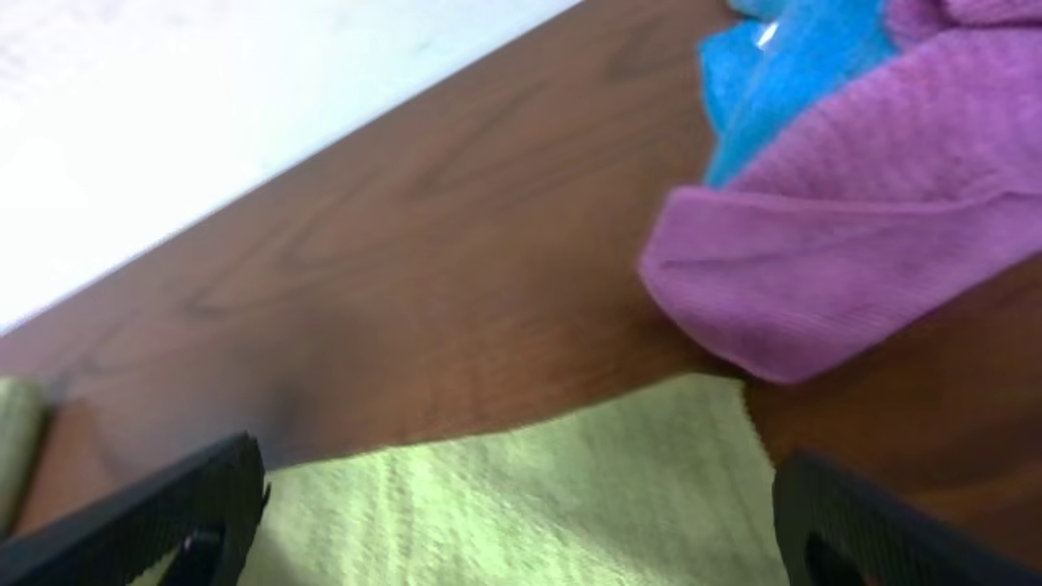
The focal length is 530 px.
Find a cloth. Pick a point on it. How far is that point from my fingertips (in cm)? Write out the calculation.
Where the fingertips would meet: pixel (515, 484), depth ≈ 9.5 cm
Cloth: pixel (881, 210), depth ≈ 15.2 cm
Ahead = object depth − fingertip depth = 15.2 − 9.5 = 5.7 cm
Right of the fingertips ≈ 10.7 cm
Down from the fingertips ≈ -5.8 cm
Distance = √(ahead² + right² + down²) = √(5.7² + 10.7² + (-5.8)²) = 13.4 cm
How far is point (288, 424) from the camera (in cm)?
27.0
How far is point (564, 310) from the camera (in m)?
0.229
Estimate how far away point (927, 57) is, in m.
0.161
